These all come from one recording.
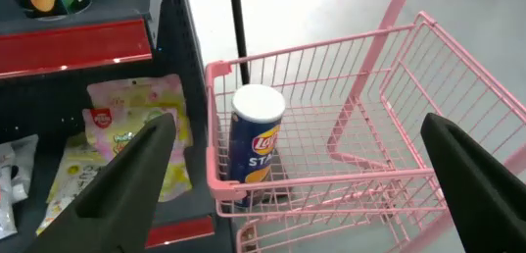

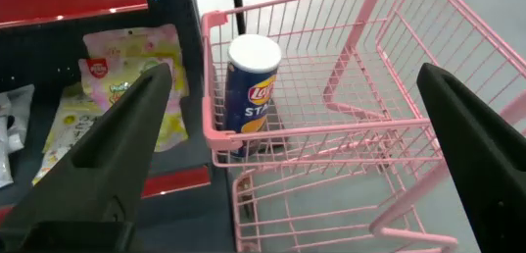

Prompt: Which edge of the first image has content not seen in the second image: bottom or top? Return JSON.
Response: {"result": "top"}

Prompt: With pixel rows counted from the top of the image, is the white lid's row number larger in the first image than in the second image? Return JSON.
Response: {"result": "yes"}

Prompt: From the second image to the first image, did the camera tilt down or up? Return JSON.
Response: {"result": "up"}

